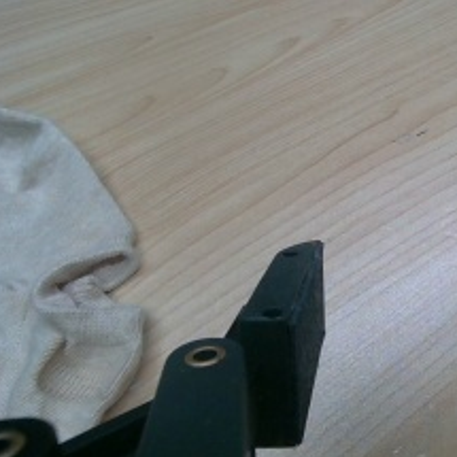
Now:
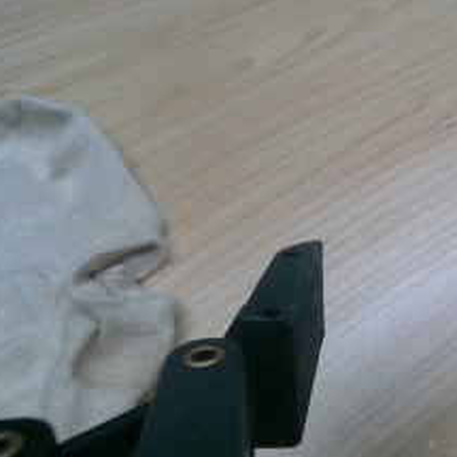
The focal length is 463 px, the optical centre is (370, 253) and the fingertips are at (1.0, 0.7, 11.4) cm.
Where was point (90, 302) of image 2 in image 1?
[56, 314]
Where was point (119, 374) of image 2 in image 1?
[85, 385]
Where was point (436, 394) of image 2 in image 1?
[405, 398]
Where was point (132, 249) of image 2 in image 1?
[102, 260]
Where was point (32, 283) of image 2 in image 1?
out of view
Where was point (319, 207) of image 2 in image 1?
[291, 214]
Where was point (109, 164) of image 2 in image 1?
[79, 175]
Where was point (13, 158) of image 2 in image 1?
out of view
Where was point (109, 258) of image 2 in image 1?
[78, 268]
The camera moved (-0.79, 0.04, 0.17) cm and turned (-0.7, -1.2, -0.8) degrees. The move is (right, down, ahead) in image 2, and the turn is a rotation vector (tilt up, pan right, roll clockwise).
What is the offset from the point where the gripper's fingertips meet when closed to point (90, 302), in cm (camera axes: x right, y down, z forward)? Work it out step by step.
Match in image 1: (56, 314)
Lens distortion: small
With the camera's turn undone = (56, 314) rotated by (0.7, 1.2, 0.8) degrees = (70, 303)
Shift in x = 70 − 90 = -20 px
Pixels from centre = 70 − 370 = -300 px
Depth = (focal length × move right − pixels from centre × move ahead) ÷ shift = (463 × (-0.79) − (-300) × 0.17) ÷ (-20) = (-365.77 − (-51)) ÷ (-20) = -314.77 ÷ (-20) = 15.7 cm
Right of the camera = (x − centre x) × depth ÷ focal length = (90 − 370) × 15.7 ÷ 463 = -9.5 cm
Down from the camera = (y − centre y) × depth ÷ focal length = (302 − 253) × 15.7 ÷ 463 = 1.7 cm
From the fingertips = (right, down, depth) − fingertips = (-9.5, 1.7, 15.7) − (1.0, 0.7, 11.4) = (-10.5, 1.0, 4.3) cm
Between the fingers? no
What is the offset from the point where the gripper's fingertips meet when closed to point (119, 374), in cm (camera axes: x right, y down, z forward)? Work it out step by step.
Match in image 1: (85, 385)
Lens distortion: small
With the camera's turn undone = (85, 385) rotated by (0.7, 1.2, 0.8) degrees = (97, 373)
Shift in x = 97 − 119 = -22 px
Pixels from centre = 97 − 370 = -273 px
Depth = (focal length × move right − pixels from centre × move ahead) ÷ shift = (463 × (-0.79) − (-273) × 0.17) ÷ (-22) = (-365.77 − (-46.41)) ÷ (-22) = -319.36 ÷ (-22) = 14.5 cm
Right of the camera = (x − centre x) × depth ÷ focal length = (119 − 370) × 14.5 ÷ 463 = -7.9 cm
Down from the camera = (y − centre y) × depth ÷ focal length = (374 − 253) × 14.5 ÷ 463 = 3.8 cm
From the fingertips = (right, down, depth) − fingertips = (-7.9, 3.8, 14.5) − (1.0, 0.7, 11.4) = (-8.9, 3.1, 3.1) cm
Between the fingers? no
